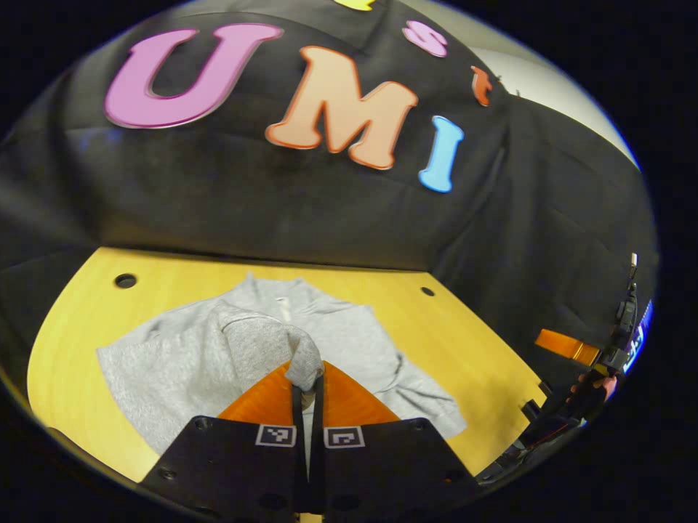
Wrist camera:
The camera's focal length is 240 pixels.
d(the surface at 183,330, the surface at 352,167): 50.1 centimetres
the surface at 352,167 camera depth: 50.4 centimetres
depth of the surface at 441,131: 54.9 centimetres
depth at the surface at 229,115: 30.5 centimetres
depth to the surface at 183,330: 25.0 centimetres
